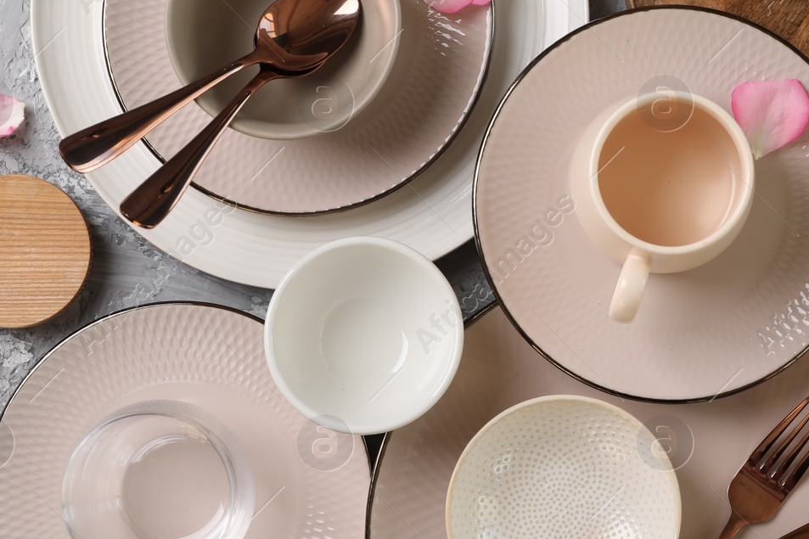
For this image, determine the depth of the speckled white bowl located at (564, 513). Measure in mm. No need to be exact. Format: JSON
Answer:
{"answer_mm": 453}
If I'm looking through this camera, how far away is the textured ceramic plate located at (708, 298), in mm? No need to be exact. Format: JSON
Answer:
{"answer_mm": 424}
The white ceramic cup located at (660, 188): how wide, in mm? No need to be exact. Format: JSON
Answer:
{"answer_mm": 79}
